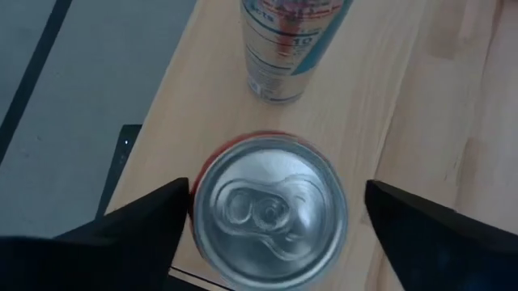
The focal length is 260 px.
gripper-frame up/down to the shelf board at (x=365, y=105) ... 0.5in up
required lateral move for the shelf board at (x=365, y=105) ... right
end effector to the shelf board at (x=365, y=105) axial ... 4.9in
sideways move to the red can at (x=271, y=212) ... 0.2in left
